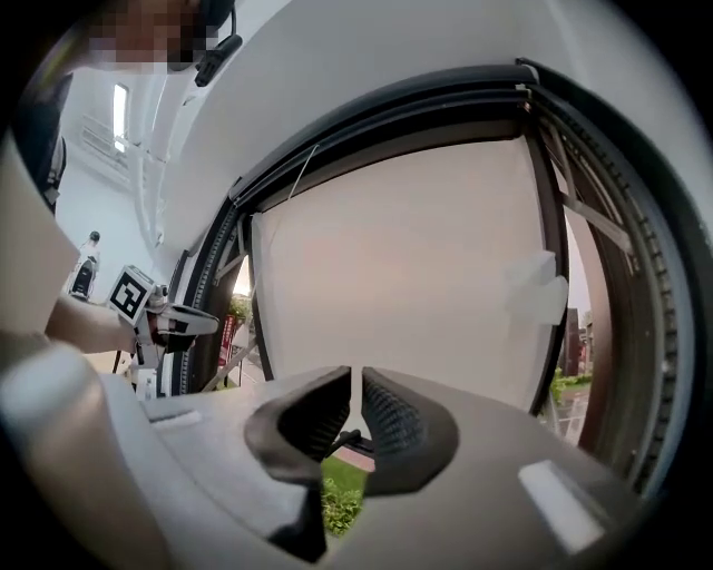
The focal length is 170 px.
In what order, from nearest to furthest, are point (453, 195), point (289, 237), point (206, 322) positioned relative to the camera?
point (206, 322), point (453, 195), point (289, 237)

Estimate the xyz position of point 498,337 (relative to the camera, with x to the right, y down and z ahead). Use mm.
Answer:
(247, 95, 236)

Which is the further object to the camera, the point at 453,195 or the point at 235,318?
the point at 235,318

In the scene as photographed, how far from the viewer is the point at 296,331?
49.3cm

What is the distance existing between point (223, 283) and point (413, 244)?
0.590m

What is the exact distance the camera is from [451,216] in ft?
0.893

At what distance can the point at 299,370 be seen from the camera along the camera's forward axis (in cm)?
50.6

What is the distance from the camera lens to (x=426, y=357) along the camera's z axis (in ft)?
1.002

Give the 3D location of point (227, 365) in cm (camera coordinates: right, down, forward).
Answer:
(-45.1, 28.6, 46.6)

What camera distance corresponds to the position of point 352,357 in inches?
15.56

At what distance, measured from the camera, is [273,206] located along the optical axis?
519 mm

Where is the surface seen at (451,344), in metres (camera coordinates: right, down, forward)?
(0.176, 0.114, 0.280)

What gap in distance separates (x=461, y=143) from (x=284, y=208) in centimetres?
51.3

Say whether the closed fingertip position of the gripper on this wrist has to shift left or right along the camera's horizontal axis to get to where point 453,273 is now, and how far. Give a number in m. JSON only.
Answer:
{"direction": "right", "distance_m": 0.180}

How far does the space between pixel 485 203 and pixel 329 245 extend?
1.142ft

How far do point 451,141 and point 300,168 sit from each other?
34.2cm

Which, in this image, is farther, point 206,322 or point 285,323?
point 285,323

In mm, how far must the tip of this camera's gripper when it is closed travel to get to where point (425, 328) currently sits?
244

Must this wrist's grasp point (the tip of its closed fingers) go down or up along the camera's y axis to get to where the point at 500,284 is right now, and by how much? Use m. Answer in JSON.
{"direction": "up", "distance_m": 0.052}

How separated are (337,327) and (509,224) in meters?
0.425

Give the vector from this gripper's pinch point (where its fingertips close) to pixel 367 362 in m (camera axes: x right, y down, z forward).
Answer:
(0.030, 0.133, 0.268)

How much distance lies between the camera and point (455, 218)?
0.269 metres

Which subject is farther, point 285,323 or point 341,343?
point 285,323

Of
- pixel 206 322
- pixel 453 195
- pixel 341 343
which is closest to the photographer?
pixel 206 322

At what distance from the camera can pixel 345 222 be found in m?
0.385

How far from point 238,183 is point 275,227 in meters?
0.207

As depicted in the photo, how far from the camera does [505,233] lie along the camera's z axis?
22.6 cm
